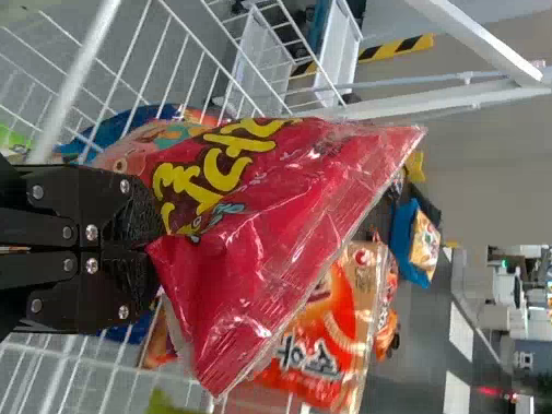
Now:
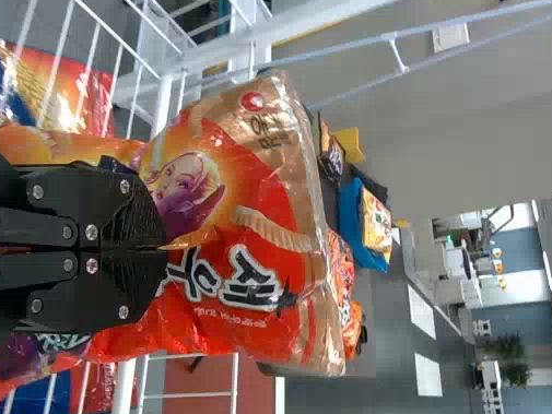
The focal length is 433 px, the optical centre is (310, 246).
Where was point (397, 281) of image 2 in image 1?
[440, 297]
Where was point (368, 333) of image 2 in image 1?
[401, 341]
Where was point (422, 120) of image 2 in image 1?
[485, 154]
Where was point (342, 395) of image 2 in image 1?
[368, 397]
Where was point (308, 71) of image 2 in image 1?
[387, 91]
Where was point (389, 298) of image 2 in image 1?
[429, 312]
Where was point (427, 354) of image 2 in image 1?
[460, 375]
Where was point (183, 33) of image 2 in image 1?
[279, 43]
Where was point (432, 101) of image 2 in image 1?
[498, 137]
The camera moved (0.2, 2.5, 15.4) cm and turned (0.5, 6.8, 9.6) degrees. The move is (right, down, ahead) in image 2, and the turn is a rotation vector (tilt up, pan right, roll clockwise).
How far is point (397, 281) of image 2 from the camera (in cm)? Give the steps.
In image 1: (440, 297)
Lens distortion: small
Without the rotation = (440, 297) rotated by (-0.5, -6.8, -9.6) degrees = (393, 282)
Disparity in x = 393 - 397 = -4 px, too small to triangulate
Depth ≈ 556.0 cm
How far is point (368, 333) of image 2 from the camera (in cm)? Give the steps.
In image 1: (401, 341)
Lens distortion: small
Without the rotation = (401, 341) rotated by (-0.5, -6.8, -9.6) degrees = (363, 331)
Disparity in x = 363 - 368 = -5 px, too small to triangulate
Depth ≈ 145.3 cm
